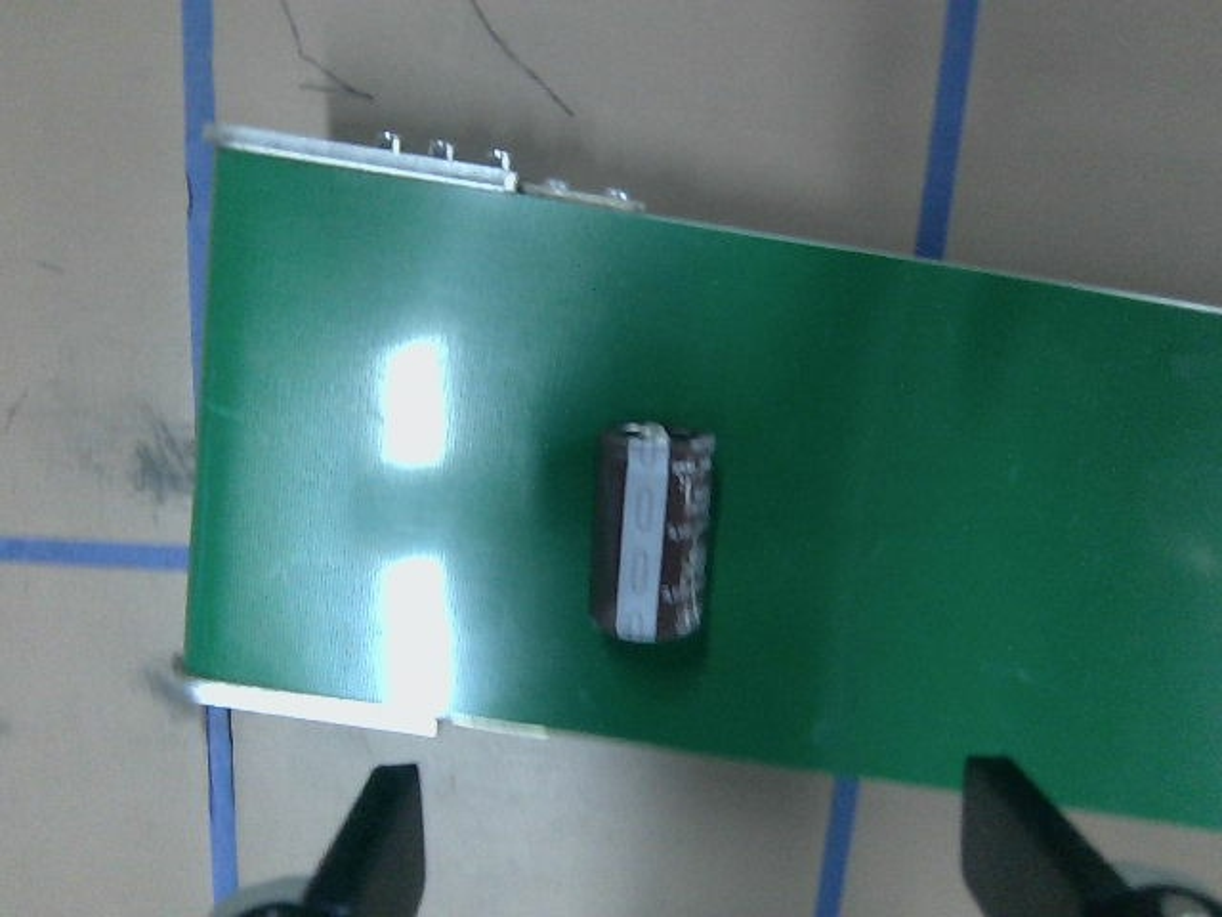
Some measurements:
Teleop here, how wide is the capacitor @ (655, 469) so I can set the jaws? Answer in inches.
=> 1.2 in
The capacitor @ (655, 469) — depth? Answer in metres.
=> 0.231 m
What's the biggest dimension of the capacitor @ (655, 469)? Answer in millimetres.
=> 59 mm
